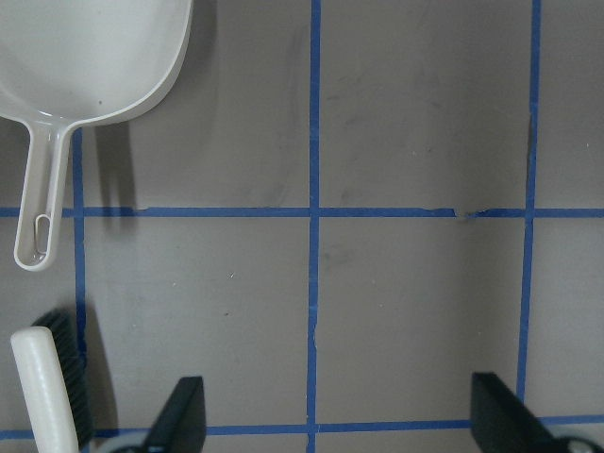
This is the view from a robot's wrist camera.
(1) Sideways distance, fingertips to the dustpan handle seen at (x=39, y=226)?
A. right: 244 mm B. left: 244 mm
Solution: B
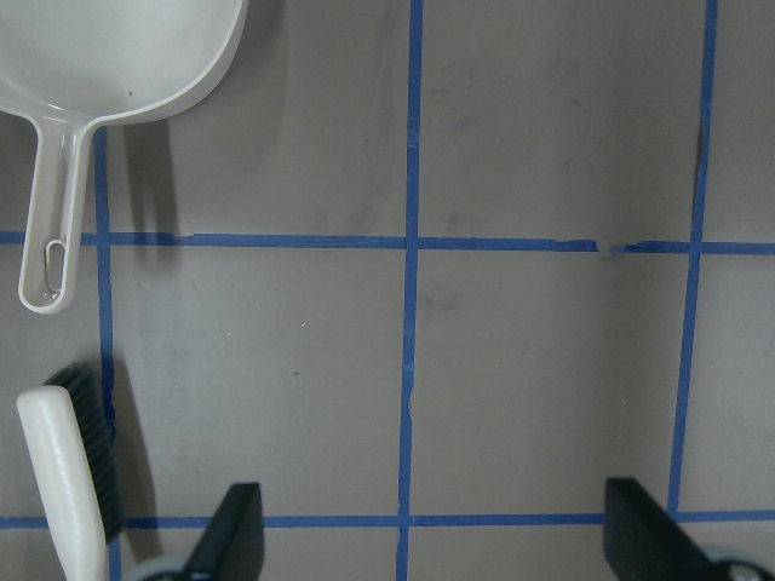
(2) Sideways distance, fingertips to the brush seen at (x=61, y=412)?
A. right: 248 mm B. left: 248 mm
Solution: B
